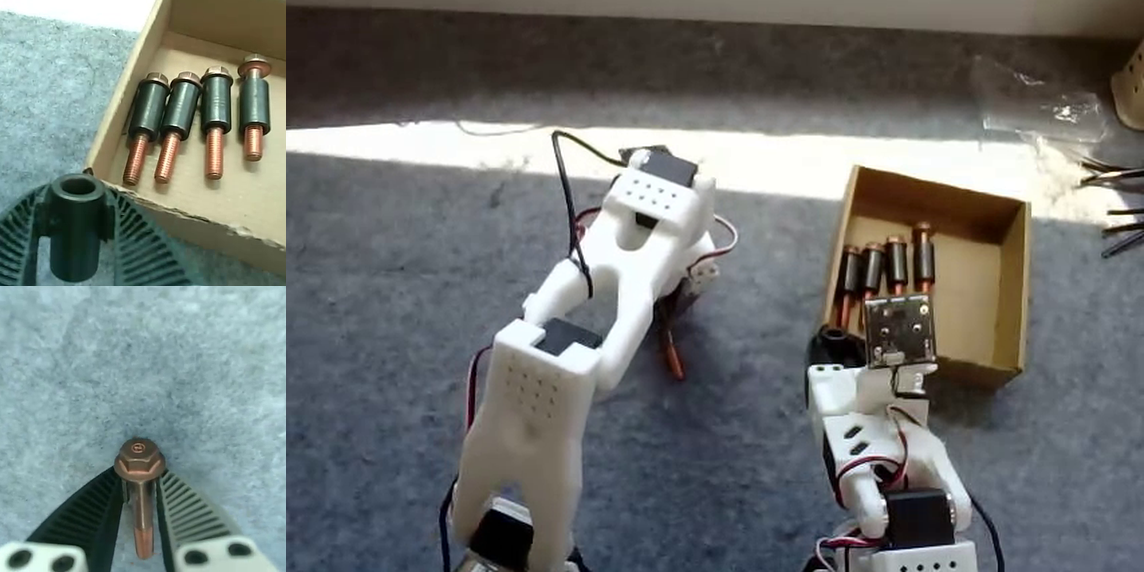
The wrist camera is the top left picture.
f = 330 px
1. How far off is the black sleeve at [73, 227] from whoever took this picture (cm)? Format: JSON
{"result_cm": 11.3}
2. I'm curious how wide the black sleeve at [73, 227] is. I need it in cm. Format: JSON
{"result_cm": 2.2}
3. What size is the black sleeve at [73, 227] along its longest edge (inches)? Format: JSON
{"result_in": 1.5}
